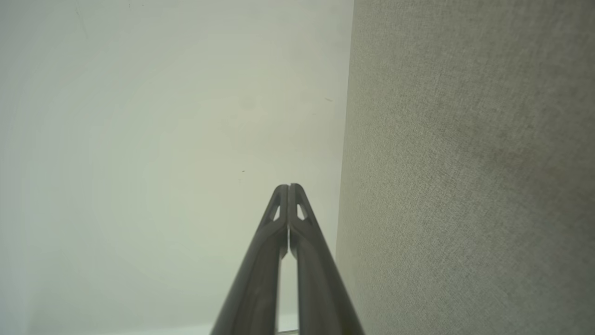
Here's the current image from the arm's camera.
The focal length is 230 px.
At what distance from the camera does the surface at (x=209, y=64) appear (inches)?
17.5 in
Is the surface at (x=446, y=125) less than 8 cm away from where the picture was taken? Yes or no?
no
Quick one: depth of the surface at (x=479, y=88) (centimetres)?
14.4 cm
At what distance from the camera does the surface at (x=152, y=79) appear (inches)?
17.3 in
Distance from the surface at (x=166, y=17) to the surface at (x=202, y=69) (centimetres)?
10.2 cm
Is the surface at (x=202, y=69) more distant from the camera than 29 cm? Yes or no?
yes
